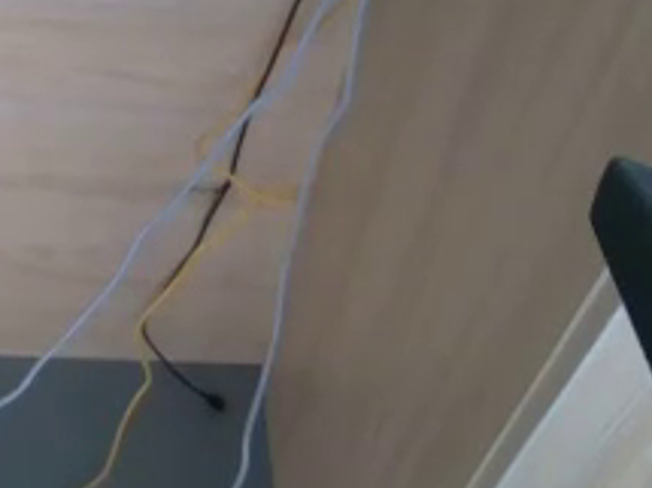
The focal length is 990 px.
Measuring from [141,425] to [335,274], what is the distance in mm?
384

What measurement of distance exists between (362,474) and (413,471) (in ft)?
0.415

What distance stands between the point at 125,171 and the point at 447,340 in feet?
1.547

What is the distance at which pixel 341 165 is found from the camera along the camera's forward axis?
0.996 m

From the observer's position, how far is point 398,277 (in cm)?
82.5

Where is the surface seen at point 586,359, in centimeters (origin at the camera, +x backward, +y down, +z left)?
(-54.5, 5.8, -12.7)

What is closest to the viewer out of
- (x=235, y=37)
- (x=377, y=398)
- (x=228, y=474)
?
(x=377, y=398)

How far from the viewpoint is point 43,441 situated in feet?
3.955

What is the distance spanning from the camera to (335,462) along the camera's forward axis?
98.4cm

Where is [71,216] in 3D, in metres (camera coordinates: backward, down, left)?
(-1.109, -0.029, 0.281)

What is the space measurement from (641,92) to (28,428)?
91.6 cm

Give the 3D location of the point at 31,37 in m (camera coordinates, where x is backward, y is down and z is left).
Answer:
(-0.935, -0.194, 0.276)

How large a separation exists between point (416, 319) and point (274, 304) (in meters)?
0.483

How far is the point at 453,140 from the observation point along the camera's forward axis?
72.9 centimetres

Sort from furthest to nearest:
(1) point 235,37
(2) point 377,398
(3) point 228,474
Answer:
(3) point 228,474 > (1) point 235,37 > (2) point 377,398

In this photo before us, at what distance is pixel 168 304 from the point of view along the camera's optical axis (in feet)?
4.040

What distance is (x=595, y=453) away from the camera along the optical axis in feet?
2.016

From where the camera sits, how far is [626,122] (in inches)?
20.36

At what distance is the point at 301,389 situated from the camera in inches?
44.07

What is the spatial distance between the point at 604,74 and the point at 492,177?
0.449 ft

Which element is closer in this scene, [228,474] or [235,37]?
[235,37]
